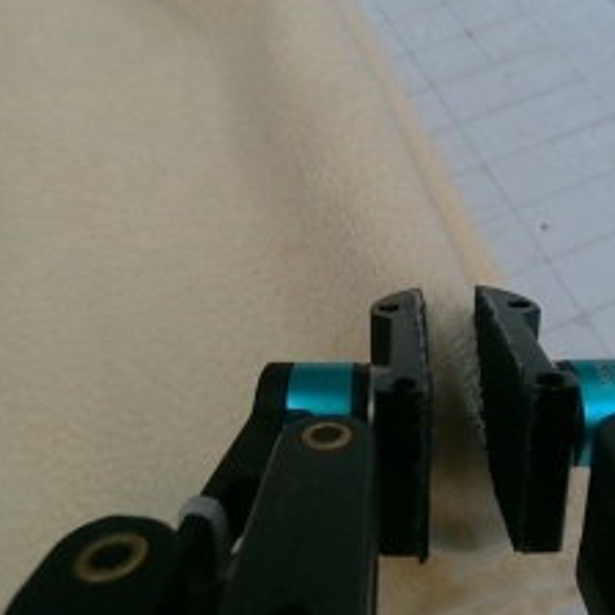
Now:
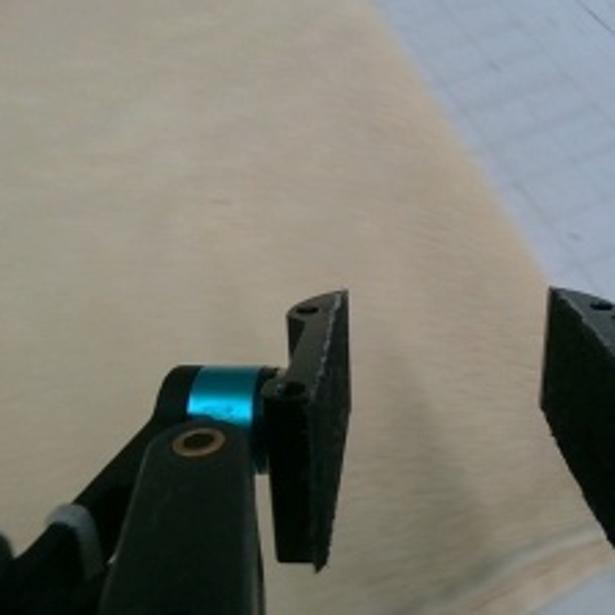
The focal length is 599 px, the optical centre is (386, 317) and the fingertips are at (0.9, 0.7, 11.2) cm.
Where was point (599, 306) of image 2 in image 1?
[517, 303]
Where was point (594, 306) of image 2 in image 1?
[511, 303]
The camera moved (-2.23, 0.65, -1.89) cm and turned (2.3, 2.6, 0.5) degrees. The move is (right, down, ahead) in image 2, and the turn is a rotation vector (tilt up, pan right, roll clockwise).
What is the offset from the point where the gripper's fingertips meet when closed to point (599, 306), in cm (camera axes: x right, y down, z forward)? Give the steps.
Same point in image 1: (517, 303)
Lens distortion: small
Corrected for the turn = (517, 303) rotated by (-2.3, -2.6, -0.5) degrees = (489, 326)
Parallax in x = 489 - 599 = -110 px
Pixels from centre = 489 - 386 = 103 px
Depth = (focal length × move right - pixels from centre × move ahead) / parallax = (599 × (-2.23) - 103 × (-1.89)) / (-110) = (-1335.77 - (-194.67)) / (-110) = -1141.1 / (-110) = 10.4 cm
Right of the camera = (x - centre x) × depth / focal length = (599 - 386) × 10.4 / 599 = 3.7 cm
Down from the camera = (y - centre y) × depth / focal length = (306 - 317) × 10.4 / 599 = -0.2 cm
Offset = (right, down, depth) - fingertips = (3.7, -0.2, 10.4) - (0.9, 0.7, 11.2) = (2.8, -0.9, -0.8) cm
Between the fingers? maybe
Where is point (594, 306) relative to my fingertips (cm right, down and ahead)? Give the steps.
Same point in image 1: (511, 303)
Lens distortion: small
Corrected for the turn = (511, 303) rotated by (-2.3, -2.6, -0.5) degrees = (483, 326)
Parallax in x = 483 - 594 = -111 px
Pixels from centre = 483 - 386 = 97 px
Depth = (focal length × move right - pixels from centre × move ahead) / parallax = (599 × (-2.23) - 97 × (-1.89)) / (-111) = (-1335.77 - (-183.33)) / (-111) = -1152.44 / (-111) = 10.4 cm
Right of the camera = (x - centre x) × depth / focal length = (594 - 386) × 10.4 / 599 = 3.6 cm
Down from the camera = (y - centre y) × depth / focal length = (306 - 317) × 10.4 / 599 = -0.2 cm
Offset = (right, down, depth) - fingertips = (3.6, -0.2, 10.4) - (0.9, 0.7, 11.2) = (2.7, -0.9, -0.8) cm
Between the fingers? maybe
